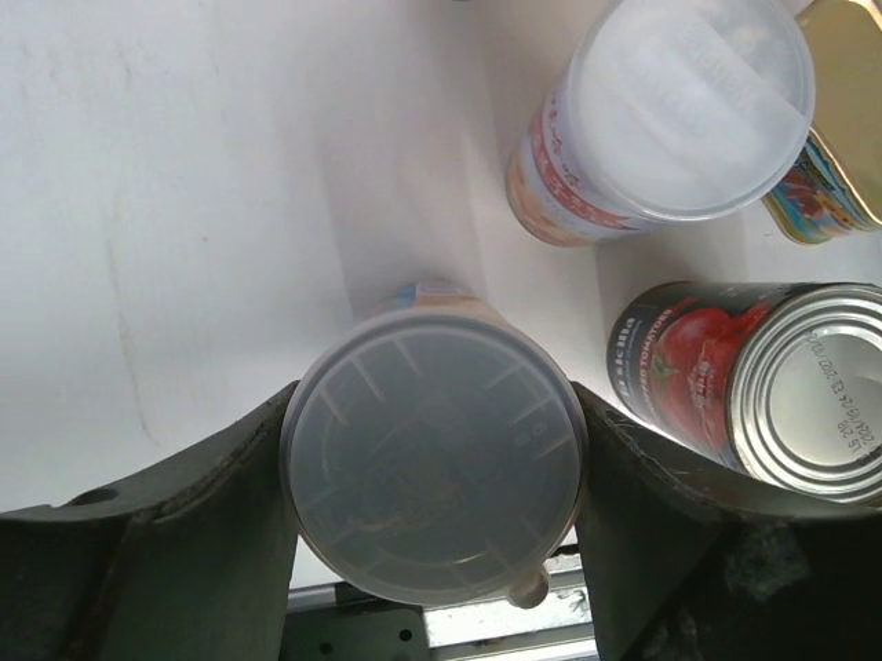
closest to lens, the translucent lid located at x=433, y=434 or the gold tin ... translucent lid
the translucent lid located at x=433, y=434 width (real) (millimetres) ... 64
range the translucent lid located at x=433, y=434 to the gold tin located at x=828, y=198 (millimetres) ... 214
